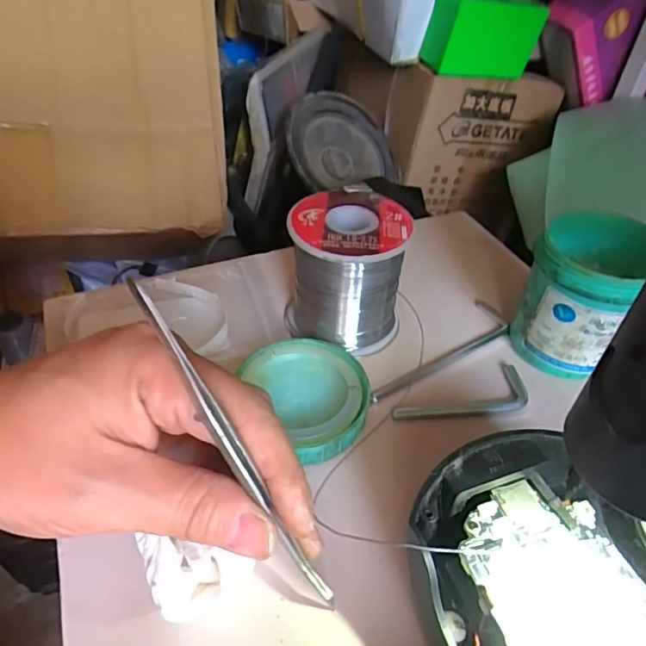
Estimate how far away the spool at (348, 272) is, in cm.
28.1
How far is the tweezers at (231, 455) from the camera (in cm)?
16.6
